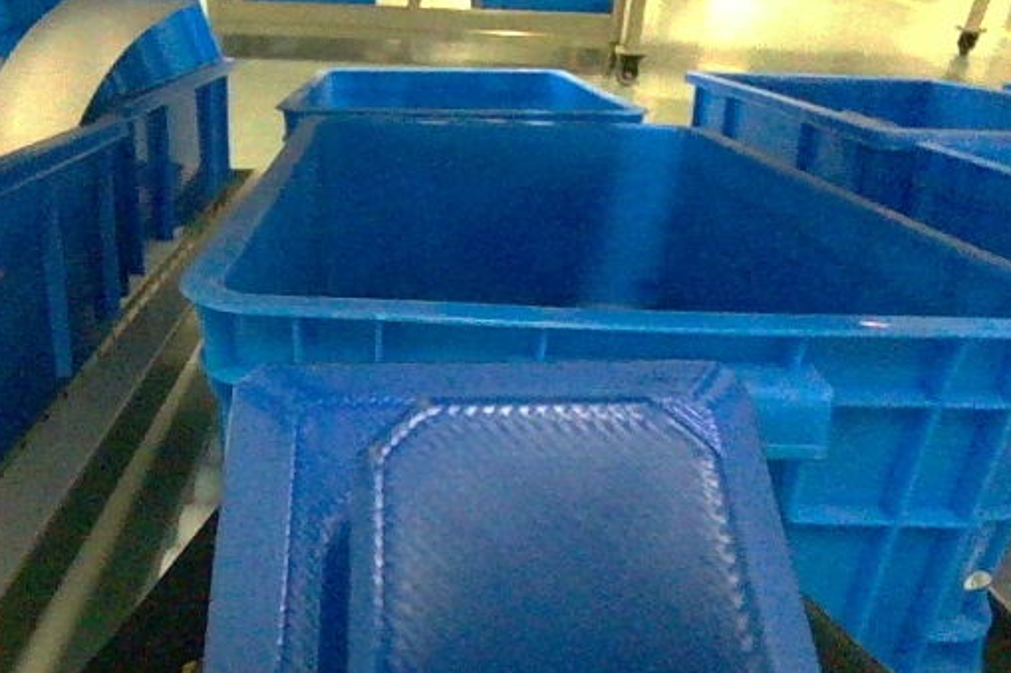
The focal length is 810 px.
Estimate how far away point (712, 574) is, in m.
0.061
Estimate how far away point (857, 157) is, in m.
0.675
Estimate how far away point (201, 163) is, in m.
0.935
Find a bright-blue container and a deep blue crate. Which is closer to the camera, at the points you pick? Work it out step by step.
Bright-blue container: at (652, 207), depth ≈ 65.6 cm
Deep blue crate: at (551, 467), depth ≈ 6.3 cm
Compare the depths: 6.3 < 65.6
Closer: deep blue crate
